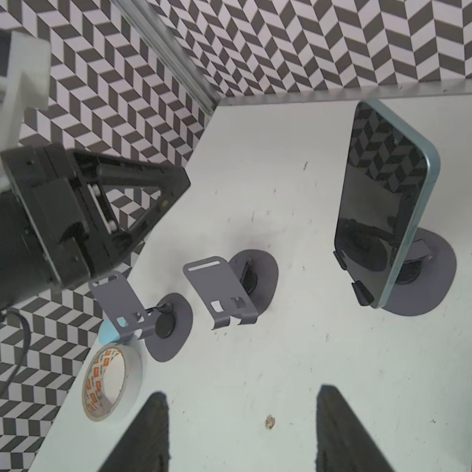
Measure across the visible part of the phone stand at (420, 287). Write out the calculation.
Actual size ≈ 7.5 cm
Endpoints: (408, 315), (443, 238)
Apparent size = √((443 - 408)² + (315 - 238)²) = 85 px
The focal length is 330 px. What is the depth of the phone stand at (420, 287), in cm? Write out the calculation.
Distance from the camera = focal length × actual size / apparent size = 330 × 7.5 / 85 = 29.1 cm
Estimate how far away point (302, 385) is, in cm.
32.4
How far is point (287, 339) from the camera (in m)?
0.353
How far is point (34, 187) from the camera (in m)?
0.153
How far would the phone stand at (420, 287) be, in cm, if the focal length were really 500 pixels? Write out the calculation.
Distance from the camera = focal length × actual size / apparent size = 500 × 7.5 / 85 = 44.1 cm
